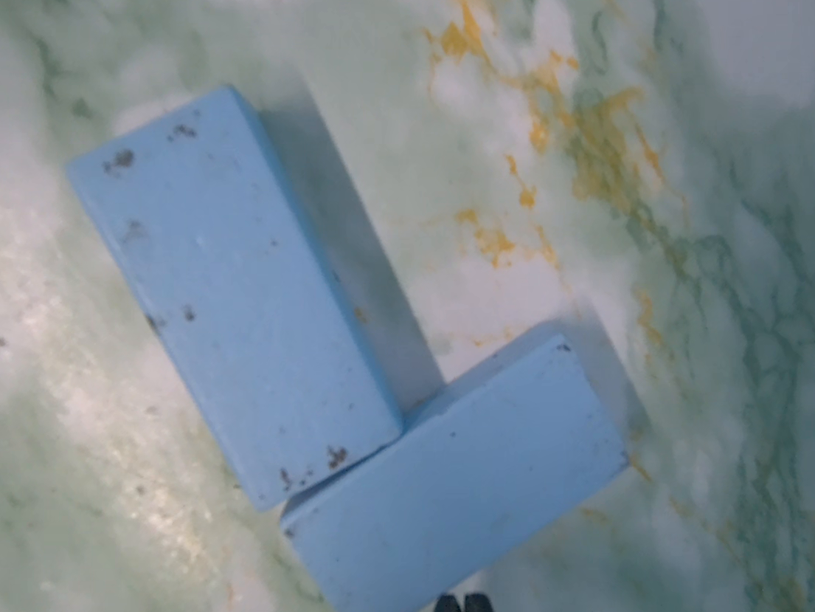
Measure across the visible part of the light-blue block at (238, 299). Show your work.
Real size: about 2.9 cm
Endpoints: (161, 340), (322, 255)
Size in the image = sqrt((322 - 161)^2 + (340 - 255)^2) = 182 px
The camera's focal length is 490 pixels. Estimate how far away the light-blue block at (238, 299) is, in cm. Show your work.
Depth = focal length * real size / size in the image = 490 * 2.9 / 182 = 7.8 cm
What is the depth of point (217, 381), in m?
0.084
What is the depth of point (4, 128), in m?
0.087
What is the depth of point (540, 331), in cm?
9.8
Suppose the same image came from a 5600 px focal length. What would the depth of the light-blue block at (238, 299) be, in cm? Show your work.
Depth = focal length * real size / size in the image = 5600 * 2.9 / 182 = 89.2 cm
